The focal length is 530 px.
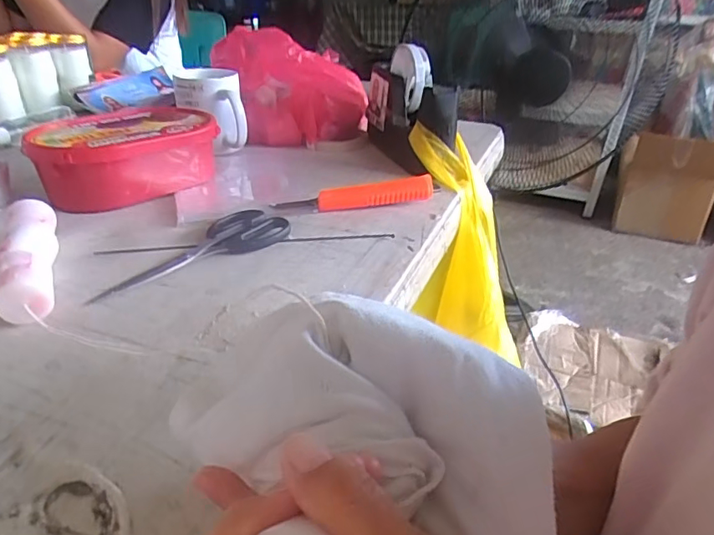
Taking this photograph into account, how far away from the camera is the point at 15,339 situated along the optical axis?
13.78 inches

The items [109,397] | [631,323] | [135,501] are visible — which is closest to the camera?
[135,501]

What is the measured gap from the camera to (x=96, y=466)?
10.47 inches

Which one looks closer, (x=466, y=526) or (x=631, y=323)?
(x=466, y=526)

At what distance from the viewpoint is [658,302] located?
5.952 feet

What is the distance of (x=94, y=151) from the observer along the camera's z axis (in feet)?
1.644

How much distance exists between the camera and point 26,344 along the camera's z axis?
1.135ft

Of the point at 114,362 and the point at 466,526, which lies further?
the point at 114,362

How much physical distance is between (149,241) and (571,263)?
6.128ft

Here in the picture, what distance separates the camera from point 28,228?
410 millimetres

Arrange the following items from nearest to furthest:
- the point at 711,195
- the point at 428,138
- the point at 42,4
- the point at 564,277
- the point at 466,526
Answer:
the point at 466,526 → the point at 428,138 → the point at 42,4 → the point at 564,277 → the point at 711,195

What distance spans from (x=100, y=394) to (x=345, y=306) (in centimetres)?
17.1

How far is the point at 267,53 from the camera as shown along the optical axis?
727mm

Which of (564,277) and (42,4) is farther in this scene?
(564,277)

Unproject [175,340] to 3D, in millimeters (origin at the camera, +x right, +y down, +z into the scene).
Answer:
(-121, 49, 354)

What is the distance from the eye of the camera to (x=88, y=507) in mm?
253

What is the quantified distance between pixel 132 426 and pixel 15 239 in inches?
7.78

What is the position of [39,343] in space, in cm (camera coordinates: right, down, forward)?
(-20.7, 5.0, 34.6)

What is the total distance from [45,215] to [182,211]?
117mm

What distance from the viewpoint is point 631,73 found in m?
2.063

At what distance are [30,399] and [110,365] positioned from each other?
0.149 feet

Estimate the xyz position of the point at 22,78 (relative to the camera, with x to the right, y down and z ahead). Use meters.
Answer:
(-0.551, -0.312, 0.873)

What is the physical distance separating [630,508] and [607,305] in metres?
1.720
